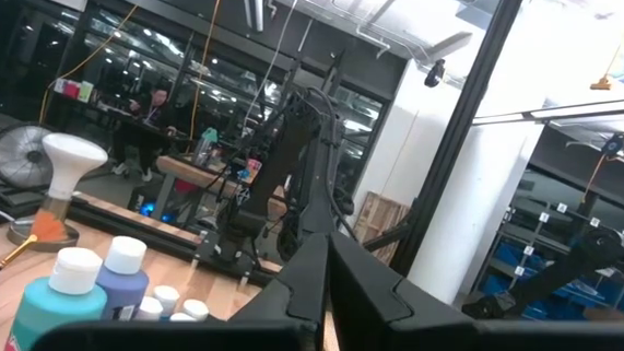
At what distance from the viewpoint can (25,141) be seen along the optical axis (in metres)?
2.663

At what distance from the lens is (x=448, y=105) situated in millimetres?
4444

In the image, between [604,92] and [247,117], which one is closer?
[604,92]

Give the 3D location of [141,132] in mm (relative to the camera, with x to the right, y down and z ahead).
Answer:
(-1751, -436, 3569)

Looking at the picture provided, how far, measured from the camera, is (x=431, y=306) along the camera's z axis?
0.204 ft

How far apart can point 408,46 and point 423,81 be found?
0.546 m

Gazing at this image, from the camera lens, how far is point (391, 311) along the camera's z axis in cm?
6.1

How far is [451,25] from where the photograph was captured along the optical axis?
140.20 inches

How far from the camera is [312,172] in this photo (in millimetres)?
520

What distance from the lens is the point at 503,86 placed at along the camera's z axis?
3536 mm

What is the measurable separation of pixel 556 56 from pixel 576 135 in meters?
1.551

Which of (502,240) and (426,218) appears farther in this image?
(502,240)

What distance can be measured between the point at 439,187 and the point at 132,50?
3928mm

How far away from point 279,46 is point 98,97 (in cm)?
202.0

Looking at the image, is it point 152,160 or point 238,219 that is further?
point 152,160

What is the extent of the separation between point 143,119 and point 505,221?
3976mm

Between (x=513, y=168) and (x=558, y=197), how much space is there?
1061 millimetres

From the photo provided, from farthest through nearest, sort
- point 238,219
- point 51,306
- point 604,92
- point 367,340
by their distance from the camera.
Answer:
1. point 604,92
2. point 238,219
3. point 51,306
4. point 367,340

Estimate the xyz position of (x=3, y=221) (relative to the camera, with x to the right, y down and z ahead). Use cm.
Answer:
(-50.5, 7.5, 55.3)

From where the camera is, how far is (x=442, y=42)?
3.903 meters

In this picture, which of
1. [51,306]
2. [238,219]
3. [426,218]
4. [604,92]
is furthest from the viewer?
[604,92]

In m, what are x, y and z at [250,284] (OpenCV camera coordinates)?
(-0.128, 0.227, 0.724)

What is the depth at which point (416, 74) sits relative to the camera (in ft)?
14.596
